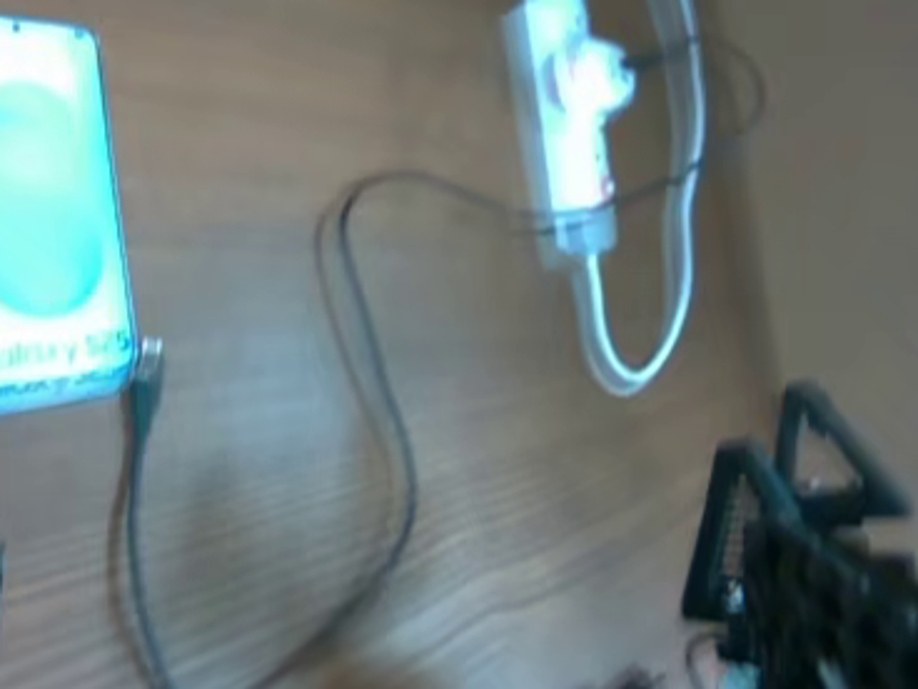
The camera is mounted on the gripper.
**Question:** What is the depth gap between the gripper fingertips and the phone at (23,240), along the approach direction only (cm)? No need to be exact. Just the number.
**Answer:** 21

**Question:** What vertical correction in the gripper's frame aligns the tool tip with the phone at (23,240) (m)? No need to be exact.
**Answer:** 0.06 down

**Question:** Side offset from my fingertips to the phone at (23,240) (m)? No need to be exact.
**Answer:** 0.14 to the left

